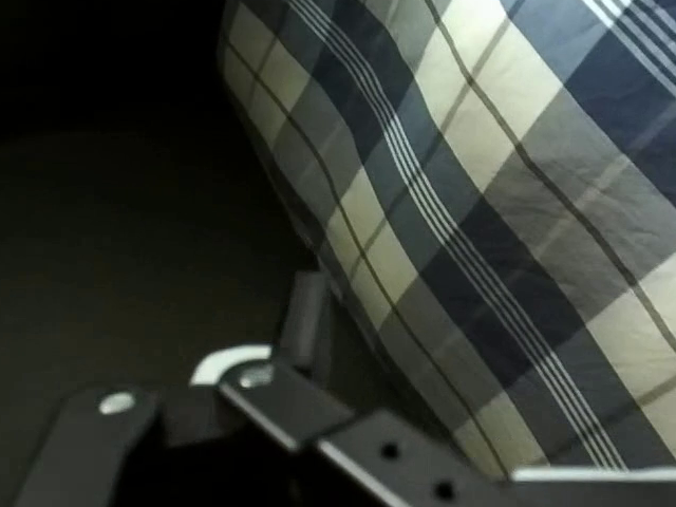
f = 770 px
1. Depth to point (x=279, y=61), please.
about 1.048 m
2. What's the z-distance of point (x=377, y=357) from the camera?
about 1.020 m
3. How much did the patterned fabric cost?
I can't tell its price from the photo.
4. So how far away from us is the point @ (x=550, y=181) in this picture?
about 0.654 m
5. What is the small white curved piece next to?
It is next to a joint of the dark gripper.
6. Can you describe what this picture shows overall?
A dim close-up shows fabric with a plaid pattern of navy, grey, cream and white on the right. Dark jointed gripper parts reach in along the bottom, with a small white curved piece near them. The left side is mostly dark with little detail.
